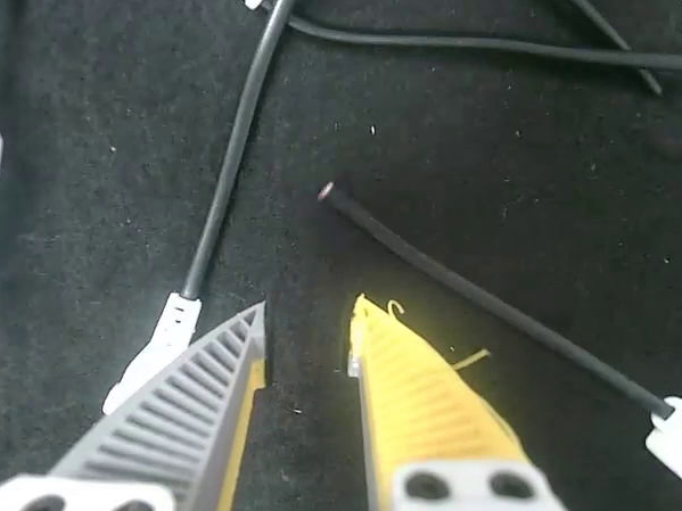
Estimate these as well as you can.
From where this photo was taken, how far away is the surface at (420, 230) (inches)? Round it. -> Estimated at 6 inches.
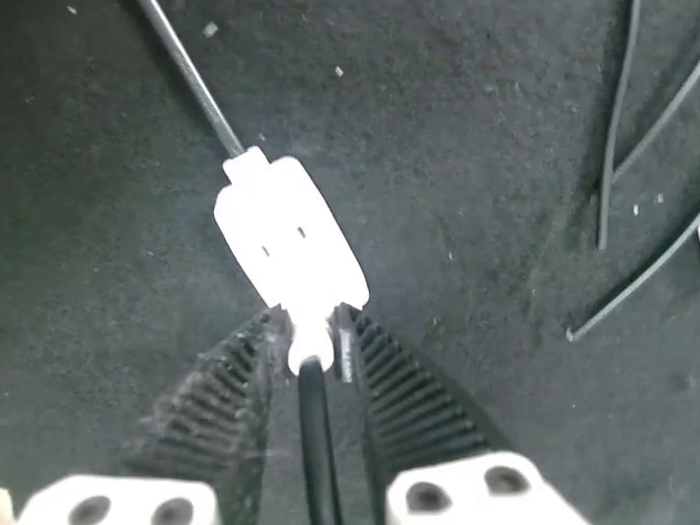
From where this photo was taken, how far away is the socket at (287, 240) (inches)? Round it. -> Estimated at 6 inches.
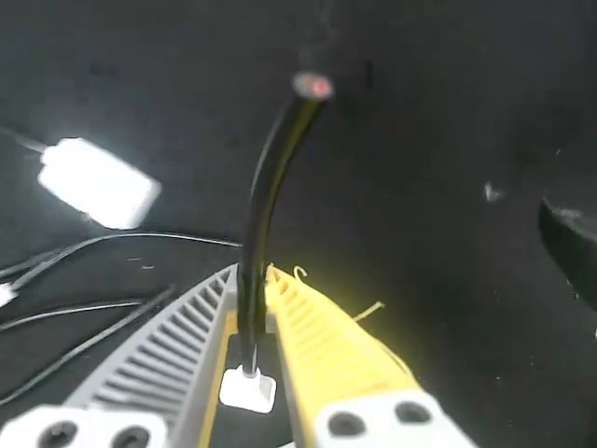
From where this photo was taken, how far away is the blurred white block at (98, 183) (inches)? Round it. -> Estimated at 9 inches.
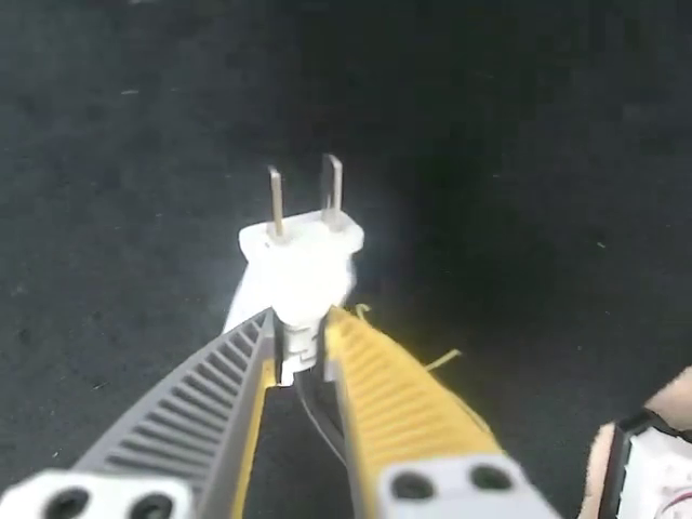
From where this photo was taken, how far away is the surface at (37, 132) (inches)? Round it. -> Estimated at 6 inches.
